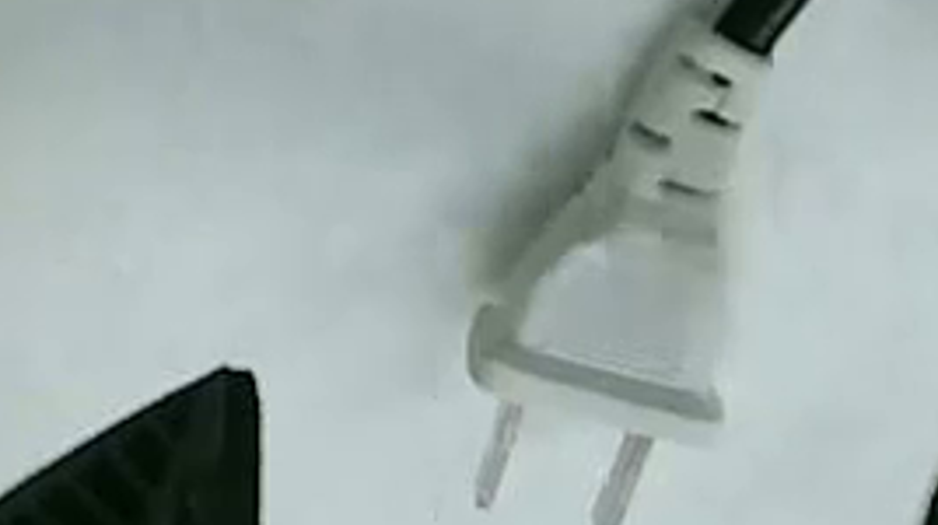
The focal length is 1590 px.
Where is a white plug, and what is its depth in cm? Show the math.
Location: (600, 330)
Edges: (517, 265), (722, 290)
Apparent size = √((722 − 517)² + (290 − 265)²) = 207 px
True size ≈ 2.0 cm
Depth = focal length × true size / apparent size = 1590 × 2.0 / 207 = 15.4 cm
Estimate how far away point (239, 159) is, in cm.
16.1
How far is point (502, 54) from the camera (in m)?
0.150
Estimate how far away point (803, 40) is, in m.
0.142
